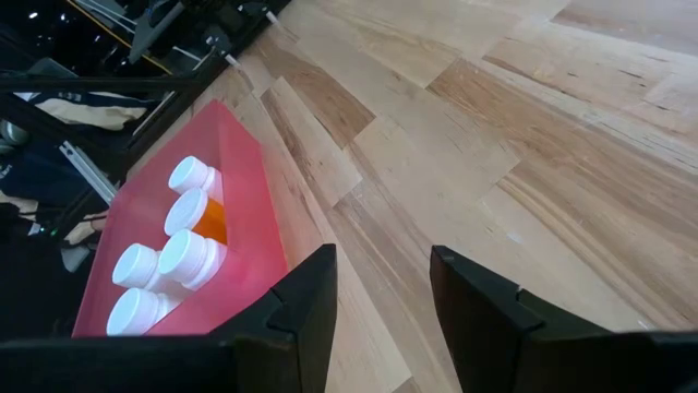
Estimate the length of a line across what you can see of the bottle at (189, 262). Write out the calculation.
True size ≈ 3.5 cm
Endpoints: (179, 282), (202, 237)
Size in the image = √((202 − 179)² + (282 − 237)²) = 51 px
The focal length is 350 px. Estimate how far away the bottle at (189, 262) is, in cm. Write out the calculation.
Distance = focal length × true size ÷ size in the image = 350 × 3.5 ÷ 51 = 24.0 cm
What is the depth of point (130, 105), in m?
1.465
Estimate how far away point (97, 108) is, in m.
1.385
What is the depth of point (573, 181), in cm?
19.2
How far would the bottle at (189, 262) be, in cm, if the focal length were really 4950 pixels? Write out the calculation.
Distance = focal length × true size ÷ size in the image = 4950 × 3.5 ÷ 51 = 339.7 cm
